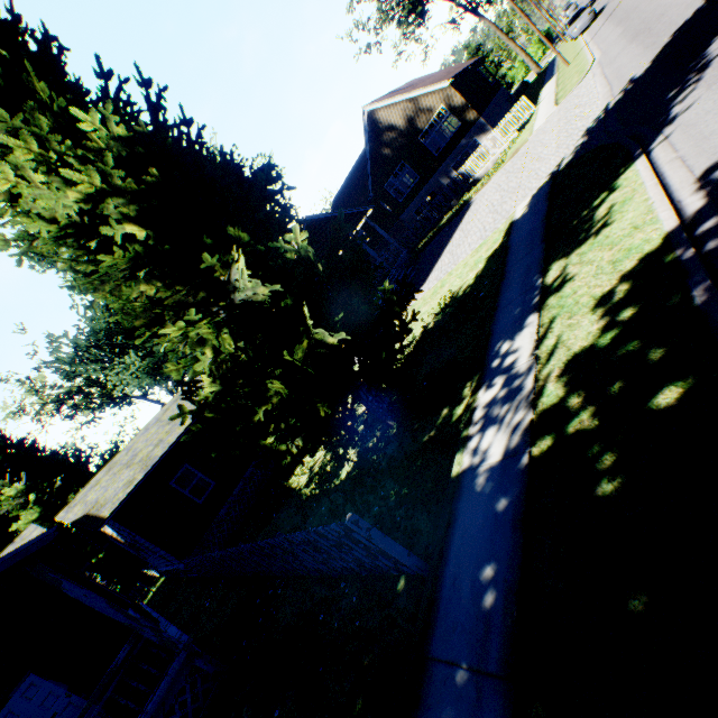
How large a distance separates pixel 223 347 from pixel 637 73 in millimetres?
14298

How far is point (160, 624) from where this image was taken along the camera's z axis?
10.7 meters

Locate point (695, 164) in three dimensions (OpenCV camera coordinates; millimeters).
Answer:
(5184, -3003, 5539)

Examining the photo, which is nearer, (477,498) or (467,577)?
(467,577)

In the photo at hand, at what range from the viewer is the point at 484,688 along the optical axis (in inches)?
119

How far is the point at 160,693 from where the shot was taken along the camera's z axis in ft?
22.2

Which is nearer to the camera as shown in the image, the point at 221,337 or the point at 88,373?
the point at 221,337

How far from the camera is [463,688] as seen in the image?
317 centimetres

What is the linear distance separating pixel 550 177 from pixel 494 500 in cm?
1065

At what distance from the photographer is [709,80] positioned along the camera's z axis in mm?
6875

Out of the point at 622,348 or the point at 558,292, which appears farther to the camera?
the point at 558,292

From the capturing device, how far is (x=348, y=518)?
4.35 metres

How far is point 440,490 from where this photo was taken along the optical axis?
17.8 feet

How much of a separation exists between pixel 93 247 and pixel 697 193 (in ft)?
30.9

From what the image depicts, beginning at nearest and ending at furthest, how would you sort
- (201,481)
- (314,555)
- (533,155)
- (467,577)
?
1. (467,577)
2. (314,555)
3. (533,155)
4. (201,481)

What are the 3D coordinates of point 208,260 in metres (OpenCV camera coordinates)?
(-2.57, -1.67, 6.12)

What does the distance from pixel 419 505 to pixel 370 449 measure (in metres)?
3.17

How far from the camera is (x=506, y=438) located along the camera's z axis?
191 inches

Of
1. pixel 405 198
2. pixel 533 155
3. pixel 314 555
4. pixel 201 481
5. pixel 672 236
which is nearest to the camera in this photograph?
pixel 672 236

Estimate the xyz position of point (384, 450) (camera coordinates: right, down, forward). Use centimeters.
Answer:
(58, 208, 818)

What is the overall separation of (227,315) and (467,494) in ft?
16.9

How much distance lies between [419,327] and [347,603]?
901 cm

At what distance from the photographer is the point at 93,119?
568 cm
